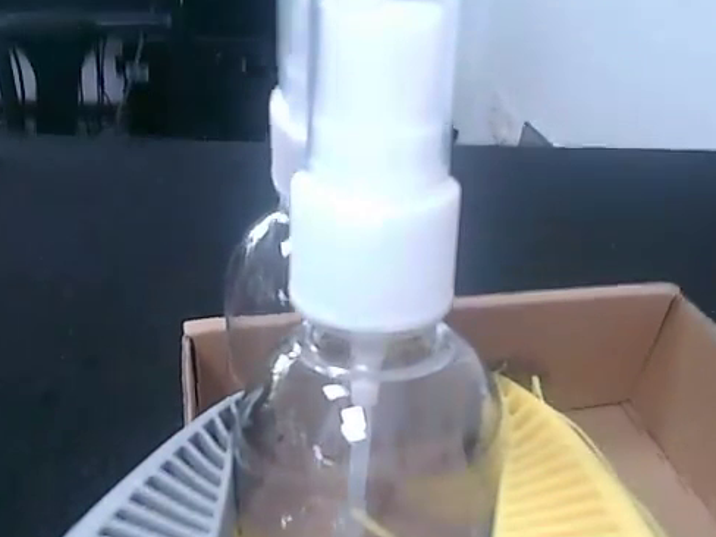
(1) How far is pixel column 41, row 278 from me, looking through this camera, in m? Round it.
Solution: Maybe 0.27 metres.
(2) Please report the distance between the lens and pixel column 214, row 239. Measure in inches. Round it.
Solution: Pixel column 214, row 239 sits about 12 inches away.
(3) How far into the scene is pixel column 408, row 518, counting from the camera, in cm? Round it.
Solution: Roughly 9 centimetres from the viewpoint.
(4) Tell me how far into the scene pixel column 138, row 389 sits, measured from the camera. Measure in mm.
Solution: Estimated at 228 millimetres.
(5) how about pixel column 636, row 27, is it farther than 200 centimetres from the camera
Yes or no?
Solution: no
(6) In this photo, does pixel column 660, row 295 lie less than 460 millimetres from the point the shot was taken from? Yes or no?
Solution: yes
